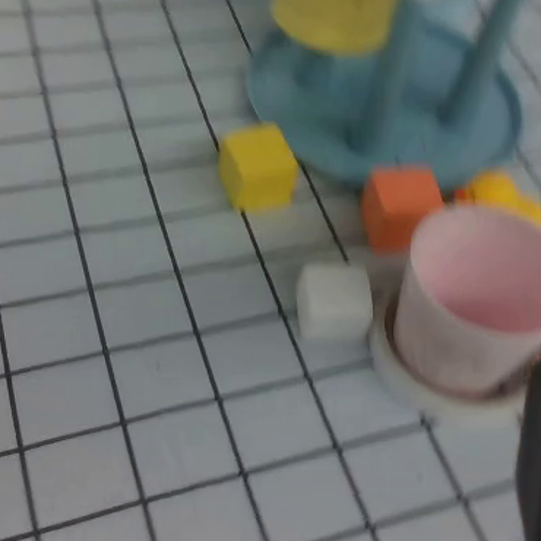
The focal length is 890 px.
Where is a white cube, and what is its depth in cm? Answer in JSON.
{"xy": [335, 303], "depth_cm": 44.9}
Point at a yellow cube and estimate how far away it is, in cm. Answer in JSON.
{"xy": [258, 167], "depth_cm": 49.4}
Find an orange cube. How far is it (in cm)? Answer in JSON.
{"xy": [401, 196], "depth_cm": 49.4}
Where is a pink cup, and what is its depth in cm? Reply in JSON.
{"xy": [489, 293], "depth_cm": 46.1}
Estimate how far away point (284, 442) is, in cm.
42.7
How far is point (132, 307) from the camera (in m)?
0.47
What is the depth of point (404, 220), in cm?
48.8
